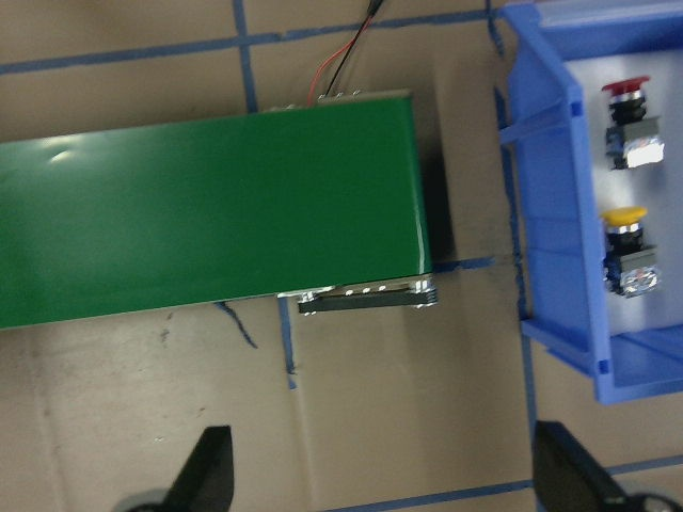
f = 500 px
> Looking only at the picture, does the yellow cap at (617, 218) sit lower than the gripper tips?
No.
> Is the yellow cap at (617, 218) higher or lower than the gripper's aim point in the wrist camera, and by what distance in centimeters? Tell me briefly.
Move 6.0 centimeters up.
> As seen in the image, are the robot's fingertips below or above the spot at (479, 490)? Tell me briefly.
In the image, the robot's fingertips are above the spot at (479, 490).
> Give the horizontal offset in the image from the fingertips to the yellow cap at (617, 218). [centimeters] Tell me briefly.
It's 22.9 centimeters to the right.
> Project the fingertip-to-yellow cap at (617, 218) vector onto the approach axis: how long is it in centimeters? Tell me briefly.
Around 28.7 centimeters forward.
